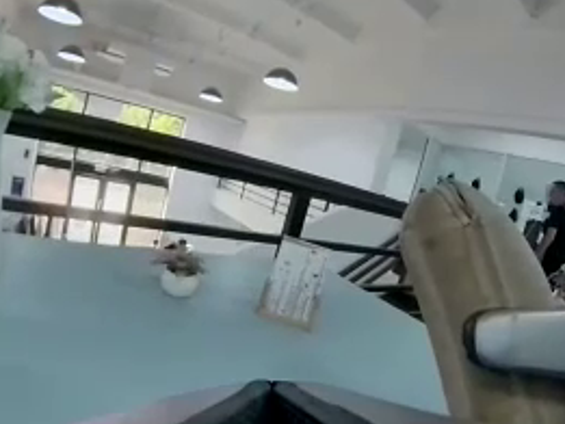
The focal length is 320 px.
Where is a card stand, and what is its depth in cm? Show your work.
Pixel: (291, 284)
Endpoints: (268, 273), (321, 292)
Span in pixels = sqrt((321 - 268)^2 + (292 - 273)^2) = 56 px
Real span: about 9.7 cm
Distance from the camera = focal length * real span / span in pixels = 320 * 9.7 / 56 = 55.4 cm
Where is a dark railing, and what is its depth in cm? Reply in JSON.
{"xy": [120, 137], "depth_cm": 70.9}
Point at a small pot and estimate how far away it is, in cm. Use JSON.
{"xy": [180, 284], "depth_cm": 50.9}
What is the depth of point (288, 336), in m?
0.499
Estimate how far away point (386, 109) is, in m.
4.416
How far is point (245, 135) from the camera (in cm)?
646.6
